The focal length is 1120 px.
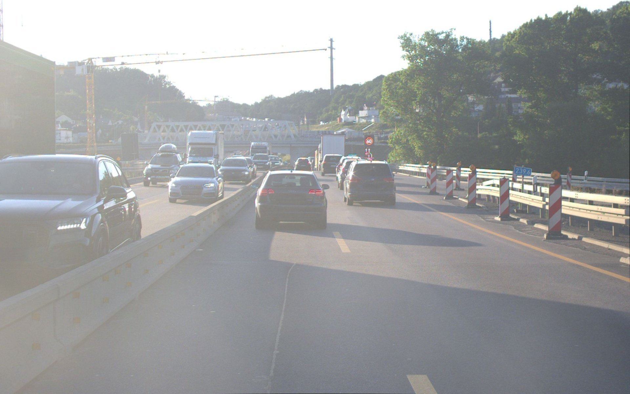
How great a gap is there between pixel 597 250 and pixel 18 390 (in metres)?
16.0

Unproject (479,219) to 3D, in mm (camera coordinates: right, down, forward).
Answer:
(4711, 754, 31739)

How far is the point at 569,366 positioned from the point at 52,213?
7.23m

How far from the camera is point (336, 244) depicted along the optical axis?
22.1 m

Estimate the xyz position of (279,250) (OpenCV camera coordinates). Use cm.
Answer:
(-62, 105, 2070)

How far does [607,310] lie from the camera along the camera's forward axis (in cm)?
1252

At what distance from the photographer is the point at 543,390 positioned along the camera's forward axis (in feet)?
26.3

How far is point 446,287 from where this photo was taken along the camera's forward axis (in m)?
14.8

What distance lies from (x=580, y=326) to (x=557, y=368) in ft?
8.16

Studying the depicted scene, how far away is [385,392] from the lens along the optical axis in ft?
25.9

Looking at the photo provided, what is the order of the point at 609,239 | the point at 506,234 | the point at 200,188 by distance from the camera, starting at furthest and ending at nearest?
the point at 200,188 → the point at 506,234 → the point at 609,239

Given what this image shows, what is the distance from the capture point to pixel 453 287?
582 inches

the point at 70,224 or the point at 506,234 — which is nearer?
the point at 70,224

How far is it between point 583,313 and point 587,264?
6127mm

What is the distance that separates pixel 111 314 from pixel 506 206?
2949 cm

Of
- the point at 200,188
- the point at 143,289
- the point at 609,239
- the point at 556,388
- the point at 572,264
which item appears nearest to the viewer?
the point at 556,388

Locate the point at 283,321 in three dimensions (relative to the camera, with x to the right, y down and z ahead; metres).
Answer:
(-0.29, 1.29, 11.44)

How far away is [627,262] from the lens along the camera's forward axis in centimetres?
1871

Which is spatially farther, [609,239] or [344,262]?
[609,239]

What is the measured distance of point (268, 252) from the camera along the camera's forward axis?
20152 mm

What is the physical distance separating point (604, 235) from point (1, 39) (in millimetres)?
13477

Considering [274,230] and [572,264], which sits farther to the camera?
[274,230]

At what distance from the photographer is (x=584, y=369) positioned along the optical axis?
8.79 m
